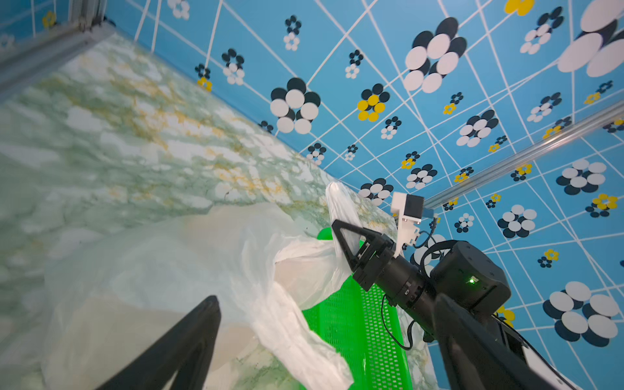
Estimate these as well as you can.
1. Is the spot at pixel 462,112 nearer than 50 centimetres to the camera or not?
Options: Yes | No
No
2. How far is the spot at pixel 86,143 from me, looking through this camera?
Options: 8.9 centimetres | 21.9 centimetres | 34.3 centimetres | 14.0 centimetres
34.3 centimetres
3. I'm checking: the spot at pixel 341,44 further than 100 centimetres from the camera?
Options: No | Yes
No
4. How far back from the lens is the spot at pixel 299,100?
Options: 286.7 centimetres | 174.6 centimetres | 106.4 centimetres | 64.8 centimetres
64.8 centimetres
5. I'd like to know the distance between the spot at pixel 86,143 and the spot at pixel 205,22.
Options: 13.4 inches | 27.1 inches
13.4 inches
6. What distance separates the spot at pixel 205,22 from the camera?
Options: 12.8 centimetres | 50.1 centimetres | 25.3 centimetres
50.1 centimetres
